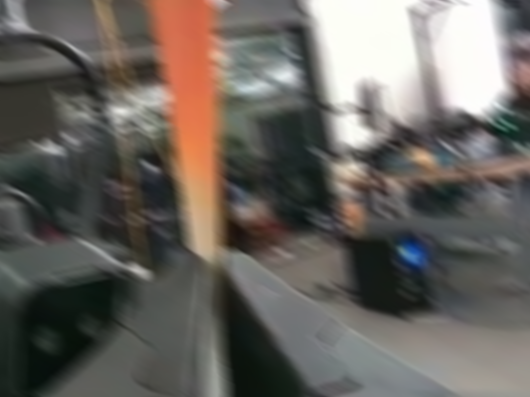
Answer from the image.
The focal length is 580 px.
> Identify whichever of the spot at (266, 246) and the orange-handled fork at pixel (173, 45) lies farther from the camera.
The spot at (266, 246)
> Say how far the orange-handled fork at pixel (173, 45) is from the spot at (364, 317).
3.78 m
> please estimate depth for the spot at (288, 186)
5.87 m
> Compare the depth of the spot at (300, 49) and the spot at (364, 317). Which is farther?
The spot at (300, 49)
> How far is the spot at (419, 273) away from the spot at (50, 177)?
2.90 m
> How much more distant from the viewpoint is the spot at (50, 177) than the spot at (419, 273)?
0.95 m
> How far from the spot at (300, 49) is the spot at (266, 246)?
2.00 m
